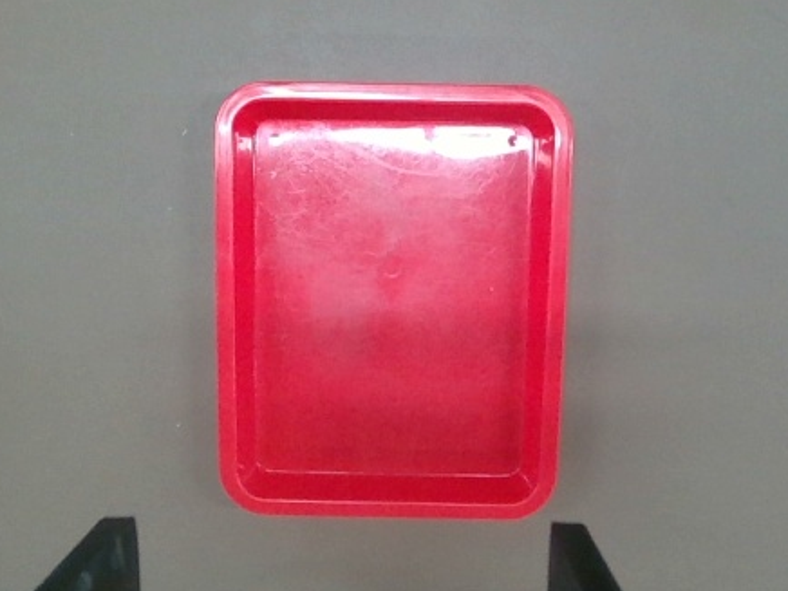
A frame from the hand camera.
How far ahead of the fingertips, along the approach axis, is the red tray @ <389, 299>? approx. 39.6 centimeters
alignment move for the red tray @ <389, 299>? right: 0.9 centimeters and up: 0.1 centimeters
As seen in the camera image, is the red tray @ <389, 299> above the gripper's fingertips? yes
